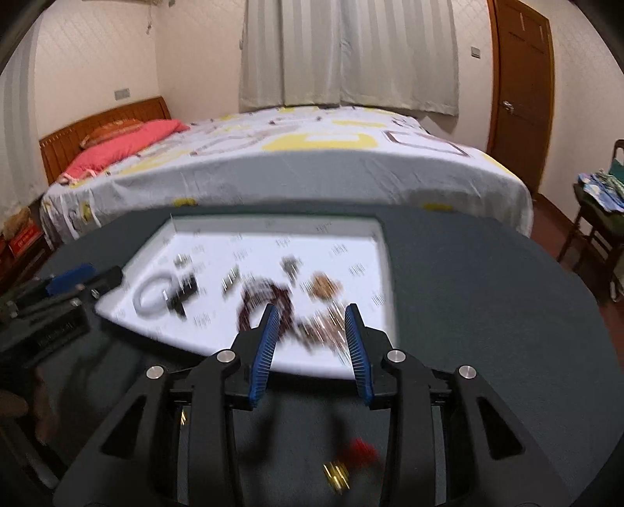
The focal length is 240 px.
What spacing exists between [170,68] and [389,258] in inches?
97.95

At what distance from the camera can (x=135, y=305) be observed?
23.0 cm

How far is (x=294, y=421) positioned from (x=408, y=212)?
386mm

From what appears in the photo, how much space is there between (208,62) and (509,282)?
7.620ft

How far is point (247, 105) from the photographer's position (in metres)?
1.61

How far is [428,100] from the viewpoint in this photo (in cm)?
135.6

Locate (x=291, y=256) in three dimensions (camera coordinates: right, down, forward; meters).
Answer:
(-0.025, 0.006, 0.298)

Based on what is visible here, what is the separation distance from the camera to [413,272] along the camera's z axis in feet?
0.91

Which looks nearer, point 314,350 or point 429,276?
point 314,350

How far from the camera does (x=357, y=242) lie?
0.31 meters

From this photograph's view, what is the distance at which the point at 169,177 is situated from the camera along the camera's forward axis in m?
0.52

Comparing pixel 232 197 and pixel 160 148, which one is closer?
pixel 232 197

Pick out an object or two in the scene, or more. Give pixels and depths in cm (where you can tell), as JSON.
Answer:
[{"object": "dark red bead necklace", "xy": [265, 300]}, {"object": "dark green table", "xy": [487, 312], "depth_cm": 21.0}]

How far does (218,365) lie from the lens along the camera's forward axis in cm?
7.2

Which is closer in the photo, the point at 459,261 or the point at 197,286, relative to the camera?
the point at 197,286

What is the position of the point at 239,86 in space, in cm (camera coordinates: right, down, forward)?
(-59.4, -134.6, 156.3)

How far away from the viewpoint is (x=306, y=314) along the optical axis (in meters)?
0.23

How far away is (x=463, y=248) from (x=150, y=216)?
64.9cm
